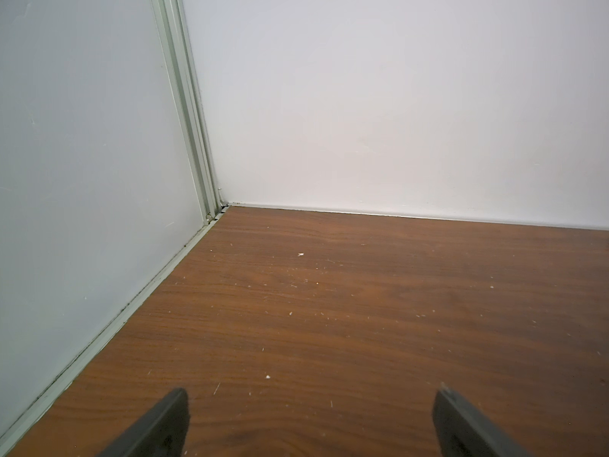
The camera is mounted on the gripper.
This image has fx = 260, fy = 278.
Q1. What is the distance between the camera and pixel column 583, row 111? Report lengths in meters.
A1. Pixel column 583, row 111 sits about 0.384 meters away.

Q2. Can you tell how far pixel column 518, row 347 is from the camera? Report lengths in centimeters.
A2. It's roughly 23.0 centimeters from the lens.

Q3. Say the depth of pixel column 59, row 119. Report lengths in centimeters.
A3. 26.0 centimeters from the camera.

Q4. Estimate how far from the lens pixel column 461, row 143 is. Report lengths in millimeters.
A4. 432 millimeters or so.

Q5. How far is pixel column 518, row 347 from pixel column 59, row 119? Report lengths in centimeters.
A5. Roughly 48.4 centimeters.

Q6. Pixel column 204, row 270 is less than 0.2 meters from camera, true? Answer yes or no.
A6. no

